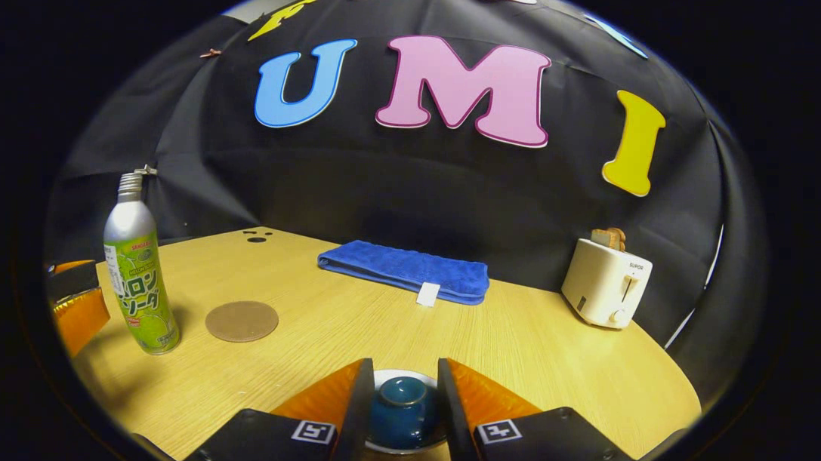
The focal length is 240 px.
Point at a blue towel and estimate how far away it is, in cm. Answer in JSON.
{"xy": [399, 267], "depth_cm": 52.6}
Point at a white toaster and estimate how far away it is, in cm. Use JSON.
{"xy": [606, 277], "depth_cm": 34.0}
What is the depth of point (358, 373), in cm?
12.2
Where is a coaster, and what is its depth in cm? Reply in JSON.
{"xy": [241, 322], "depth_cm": 24.3}
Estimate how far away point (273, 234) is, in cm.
72.4
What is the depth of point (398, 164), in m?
0.53
